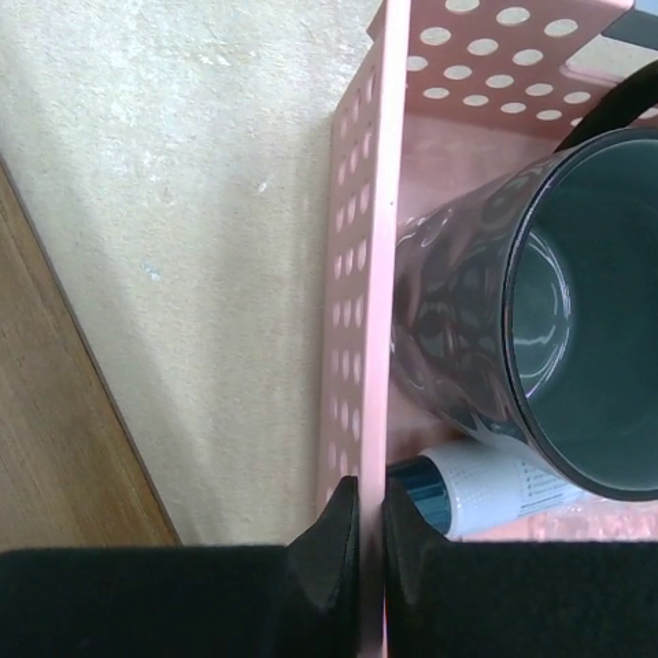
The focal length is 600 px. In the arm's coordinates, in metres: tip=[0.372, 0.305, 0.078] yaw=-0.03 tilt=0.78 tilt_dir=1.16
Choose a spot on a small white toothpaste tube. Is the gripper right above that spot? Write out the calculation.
Small white toothpaste tube: at (483, 487)
Where the gripper would land: (317, 443)
Gap right in the image ~ 0.051 m
Gap up in the image ~ -0.015 m
Image right, in the arm's axes = (cos(yaw), sin(yaw)) = (cos(-0.03), sin(-0.03)) = (1.000, -0.030)
Image up, in the arm's axes = (-sin(yaw), cos(yaw)) = (0.030, 1.000)
Move = gap right * image right + gap up * image up = 0.051 * (1.000, -0.030) + (-0.015) * (0.030, 1.000) = (0.051, -0.017) m
New position = tip + move = (0.372, 0.305) + (0.051, -0.017) = (0.423, 0.288) m
Distance to move = sqrt(0.051**2 + (-0.017)**2) = 0.054 m
Lined up (within 0.02 m)? 0.054 >= 0.02, so no
